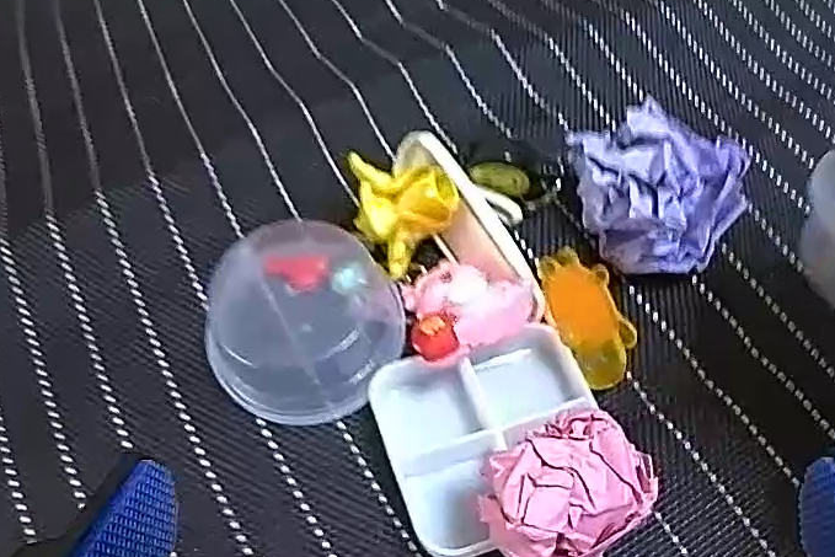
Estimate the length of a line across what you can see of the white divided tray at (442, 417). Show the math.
Actual span ≈ 5.7 cm
Opposite edges: (395, 473), (595, 402)
Span in the image = √((595 - 395)² + (473 - 402)²) = 212 px
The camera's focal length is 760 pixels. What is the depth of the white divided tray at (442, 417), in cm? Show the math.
Depth = focal length × actual span / span in the image = 760 × 5.7 / 212 = 20.4 cm
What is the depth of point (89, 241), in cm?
23.5
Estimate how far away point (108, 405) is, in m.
0.206
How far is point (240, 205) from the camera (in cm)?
24.9
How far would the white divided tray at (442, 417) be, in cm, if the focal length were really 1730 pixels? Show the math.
Depth = focal length × actual span / span in the image = 1730 × 5.7 / 212 = 46.5 cm
